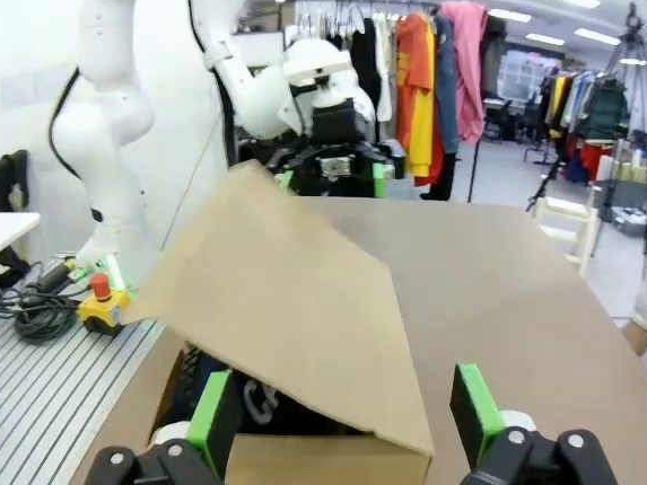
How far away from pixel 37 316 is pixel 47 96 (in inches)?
59.98

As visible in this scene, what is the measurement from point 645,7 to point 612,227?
9.165ft

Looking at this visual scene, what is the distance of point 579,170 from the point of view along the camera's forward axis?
3.450m

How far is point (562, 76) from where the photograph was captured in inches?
142.55

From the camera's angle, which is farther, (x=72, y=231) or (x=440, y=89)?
(x=72, y=231)

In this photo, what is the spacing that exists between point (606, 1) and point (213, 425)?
5.542m

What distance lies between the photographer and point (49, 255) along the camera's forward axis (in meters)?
1.993

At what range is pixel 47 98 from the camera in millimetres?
1622

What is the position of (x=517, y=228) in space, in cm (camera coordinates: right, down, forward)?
(38.8, -3.1, 75.5)

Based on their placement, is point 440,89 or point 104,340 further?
point 440,89

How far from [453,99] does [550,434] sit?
1.597m

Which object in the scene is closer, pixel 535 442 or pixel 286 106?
pixel 535 442

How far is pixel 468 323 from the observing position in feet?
1.567

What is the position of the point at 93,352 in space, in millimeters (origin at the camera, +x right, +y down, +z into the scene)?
(-402, 186, 614)

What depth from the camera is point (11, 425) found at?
44.2 centimetres

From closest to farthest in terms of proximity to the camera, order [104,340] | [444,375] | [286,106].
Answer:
[444,375], [286,106], [104,340]

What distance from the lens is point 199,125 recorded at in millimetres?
1646

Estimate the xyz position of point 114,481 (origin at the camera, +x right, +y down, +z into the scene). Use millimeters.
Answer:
(-57, 63, 86)

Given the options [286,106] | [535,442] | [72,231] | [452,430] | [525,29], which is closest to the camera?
[535,442]

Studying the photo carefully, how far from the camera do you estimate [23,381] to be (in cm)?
52.9

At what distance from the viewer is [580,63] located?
4760 millimetres

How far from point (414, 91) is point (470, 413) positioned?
168.2 cm

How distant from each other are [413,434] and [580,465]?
0.514ft
